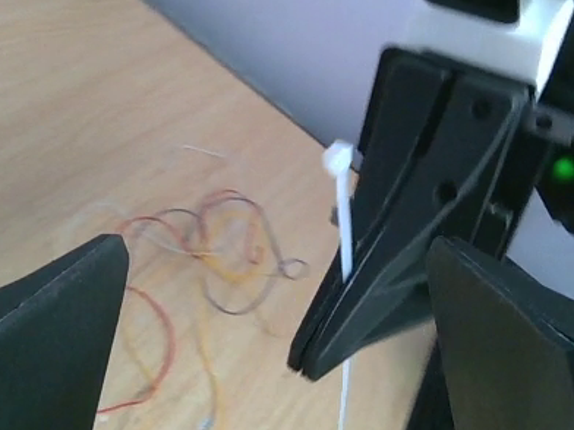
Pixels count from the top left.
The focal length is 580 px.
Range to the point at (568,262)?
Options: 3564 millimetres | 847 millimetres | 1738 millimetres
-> 847 millimetres
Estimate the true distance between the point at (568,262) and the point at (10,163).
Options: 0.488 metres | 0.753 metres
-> 0.753 metres
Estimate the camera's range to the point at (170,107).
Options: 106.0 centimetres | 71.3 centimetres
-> 71.3 centimetres
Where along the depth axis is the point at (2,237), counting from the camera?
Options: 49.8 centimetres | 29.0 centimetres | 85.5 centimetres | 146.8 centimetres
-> 49.8 centimetres
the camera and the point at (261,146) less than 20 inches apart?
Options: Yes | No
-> No
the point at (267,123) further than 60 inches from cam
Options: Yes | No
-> No
